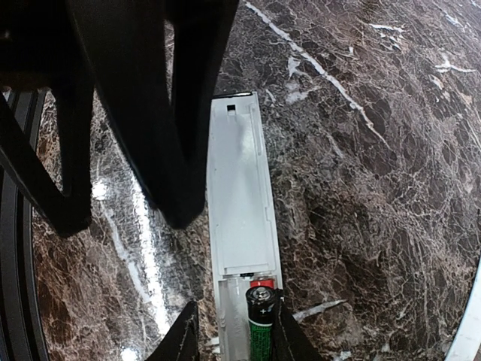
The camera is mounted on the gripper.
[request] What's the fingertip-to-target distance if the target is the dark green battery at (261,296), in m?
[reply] The distance from the fingertips to the dark green battery at (261,296) is 0.025 m.
